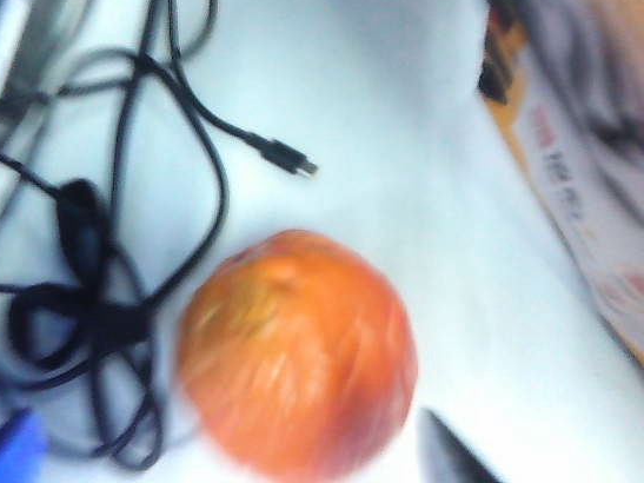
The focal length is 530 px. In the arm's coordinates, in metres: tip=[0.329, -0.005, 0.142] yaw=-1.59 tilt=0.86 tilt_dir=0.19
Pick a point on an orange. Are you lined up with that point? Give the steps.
Orange: pixel (297, 356)
Where the gripper would land if lowered straight down: (280, 407)
Offset right in the picture ≈ 0.005 m
Offset up in the picture ≈ 0.012 m
Picture right, in the arm's axes = (cos(yaw), sin(yaw)) = (cos(-1.59), sin(-1.59)) = (-0.019, -1.000)
Picture up, in the arm's axes = (-sin(yaw), cos(yaw)) = (1.000, -0.019)
Move = offset right × picture right + offset up × picture up = 0.005 × (-0.019, -1.000) + 0.012 × (1.000, -0.019) = (0.012, -0.005) m
New position = tip + move = (0.329, -0.005) + (0.012, -0.005) = (0.341, -0.010) m
Length of the move = √(0.012² + (-0.005)²) = 0.013 m
Lined up (within 0.02 m)? 0.013 < 0.02, so yes
